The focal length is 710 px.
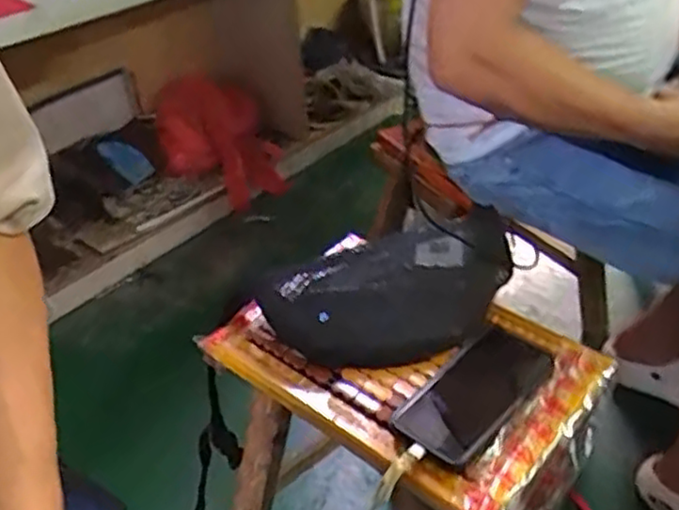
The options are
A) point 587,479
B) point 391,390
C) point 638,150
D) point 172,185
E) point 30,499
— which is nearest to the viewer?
point 30,499

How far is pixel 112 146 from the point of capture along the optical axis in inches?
69.36

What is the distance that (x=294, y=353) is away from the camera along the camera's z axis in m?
0.734

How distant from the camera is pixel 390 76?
2.103 metres

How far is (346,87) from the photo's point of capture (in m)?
2.049

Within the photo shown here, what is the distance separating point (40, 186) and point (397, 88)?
1716 millimetres

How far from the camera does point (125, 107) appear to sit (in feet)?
5.905

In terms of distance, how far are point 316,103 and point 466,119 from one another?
3.957 feet

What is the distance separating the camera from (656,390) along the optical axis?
1.240m

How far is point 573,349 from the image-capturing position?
0.726 meters

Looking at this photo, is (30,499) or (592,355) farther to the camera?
(592,355)

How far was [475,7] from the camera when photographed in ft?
2.592

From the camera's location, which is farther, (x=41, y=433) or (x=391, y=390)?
(x=391, y=390)

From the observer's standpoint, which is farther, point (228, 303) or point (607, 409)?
point (228, 303)

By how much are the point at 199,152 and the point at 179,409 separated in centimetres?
73.2

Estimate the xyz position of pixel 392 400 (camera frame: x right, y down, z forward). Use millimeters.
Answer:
(52, 141, 686)

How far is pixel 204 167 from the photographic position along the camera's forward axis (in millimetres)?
1762

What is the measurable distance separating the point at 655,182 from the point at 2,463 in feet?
2.379

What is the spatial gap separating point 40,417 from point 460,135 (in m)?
0.703

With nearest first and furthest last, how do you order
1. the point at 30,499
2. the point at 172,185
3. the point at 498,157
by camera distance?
the point at 30,499
the point at 498,157
the point at 172,185

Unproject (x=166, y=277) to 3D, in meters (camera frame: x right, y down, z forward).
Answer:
(-0.401, 0.051, 1.643)

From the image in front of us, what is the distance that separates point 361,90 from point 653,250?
1261 millimetres

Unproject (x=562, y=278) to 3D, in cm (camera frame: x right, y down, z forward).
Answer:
(44.4, 4.6, 140.2)
